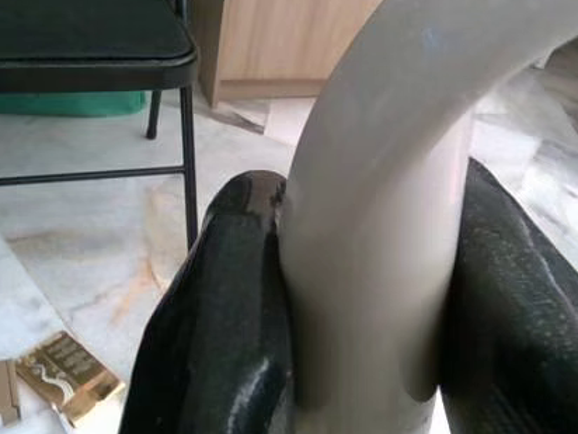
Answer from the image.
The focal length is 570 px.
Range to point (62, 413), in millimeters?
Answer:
755 millimeters.
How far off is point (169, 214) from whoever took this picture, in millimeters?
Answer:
1080 millimeters.
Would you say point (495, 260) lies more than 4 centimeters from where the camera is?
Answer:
Yes.
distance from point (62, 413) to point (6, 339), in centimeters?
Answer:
16.0 centimeters.
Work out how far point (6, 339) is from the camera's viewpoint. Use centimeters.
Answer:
83.0 centimeters.
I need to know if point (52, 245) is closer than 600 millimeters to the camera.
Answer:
No.
